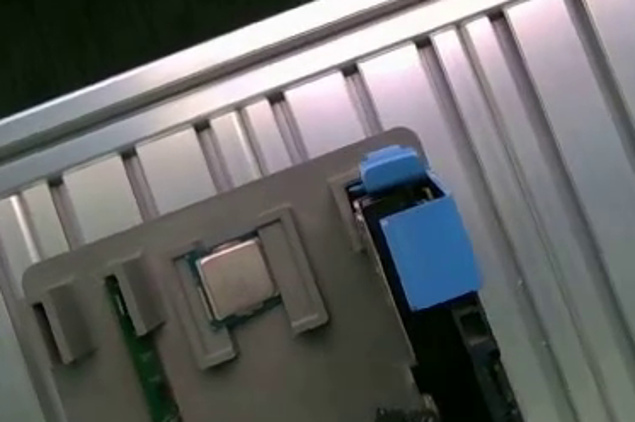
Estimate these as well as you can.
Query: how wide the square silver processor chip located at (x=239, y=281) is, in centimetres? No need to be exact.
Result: ~3 cm
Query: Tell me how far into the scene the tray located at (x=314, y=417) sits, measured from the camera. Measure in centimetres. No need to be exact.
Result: ~32 cm
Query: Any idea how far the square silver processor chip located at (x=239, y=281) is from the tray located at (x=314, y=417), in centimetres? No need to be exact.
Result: ~7 cm
